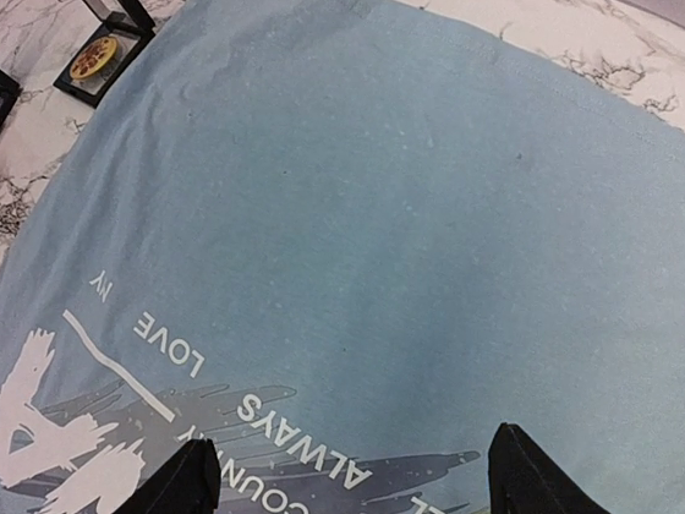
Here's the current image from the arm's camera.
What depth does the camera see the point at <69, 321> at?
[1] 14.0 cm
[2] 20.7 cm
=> 2
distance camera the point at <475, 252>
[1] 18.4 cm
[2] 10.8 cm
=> 1
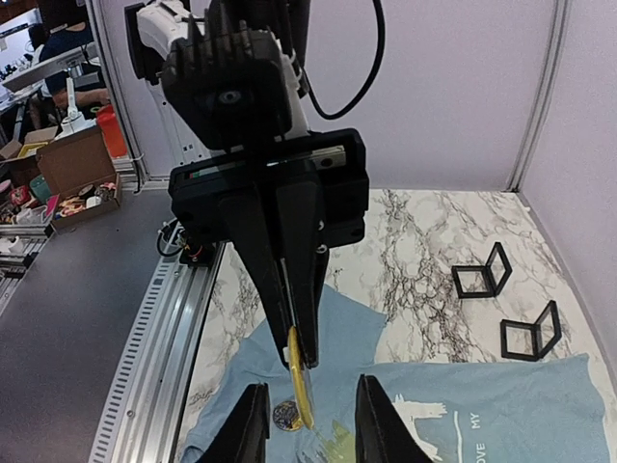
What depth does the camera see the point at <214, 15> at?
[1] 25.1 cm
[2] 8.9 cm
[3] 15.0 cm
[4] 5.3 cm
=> 2
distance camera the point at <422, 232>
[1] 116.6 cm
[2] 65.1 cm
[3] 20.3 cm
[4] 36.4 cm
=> 2
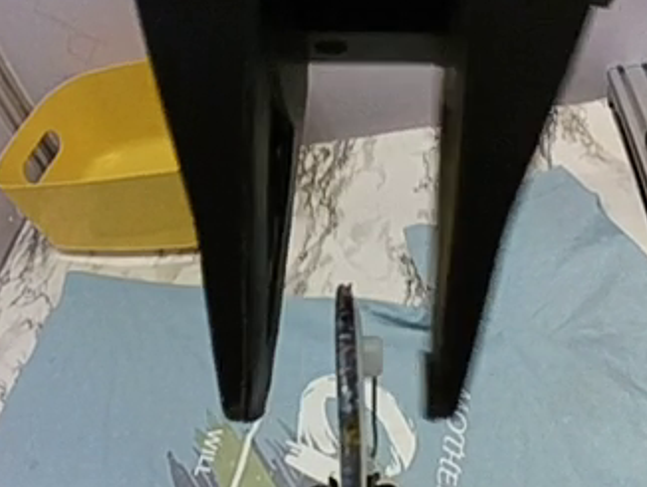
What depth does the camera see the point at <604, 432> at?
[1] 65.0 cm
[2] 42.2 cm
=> 2
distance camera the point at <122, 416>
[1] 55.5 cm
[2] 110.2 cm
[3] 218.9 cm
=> 1
